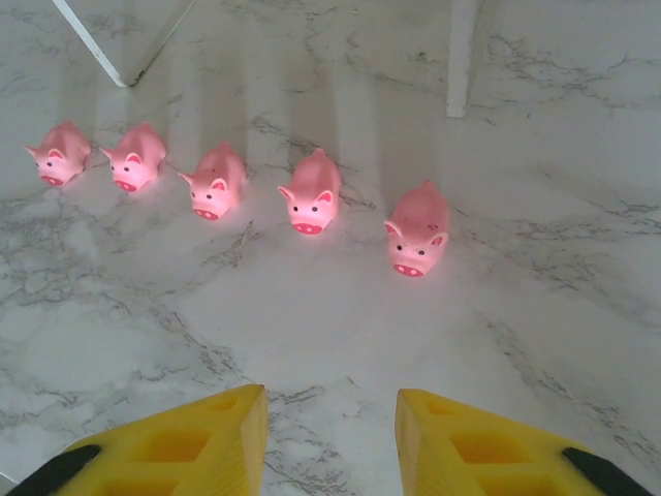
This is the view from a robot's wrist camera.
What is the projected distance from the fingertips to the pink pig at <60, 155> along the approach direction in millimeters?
227mm.
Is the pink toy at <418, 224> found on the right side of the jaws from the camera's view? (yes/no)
Yes.
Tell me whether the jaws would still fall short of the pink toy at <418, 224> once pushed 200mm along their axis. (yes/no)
No.
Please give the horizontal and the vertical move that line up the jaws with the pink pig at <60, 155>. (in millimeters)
Left 202mm; up 12mm.
